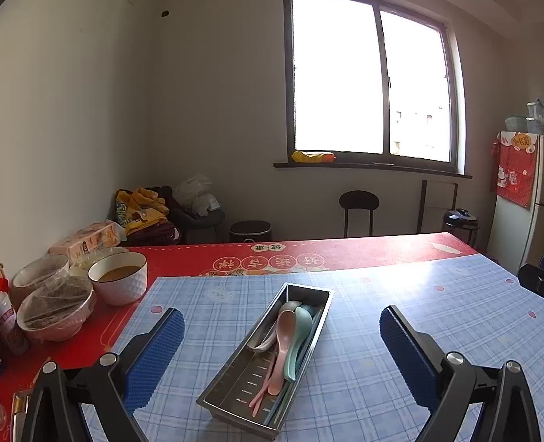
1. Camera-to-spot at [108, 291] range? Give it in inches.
15.3 inches
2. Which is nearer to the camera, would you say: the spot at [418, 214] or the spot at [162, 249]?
the spot at [162, 249]
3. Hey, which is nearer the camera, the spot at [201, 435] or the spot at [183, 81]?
the spot at [201, 435]
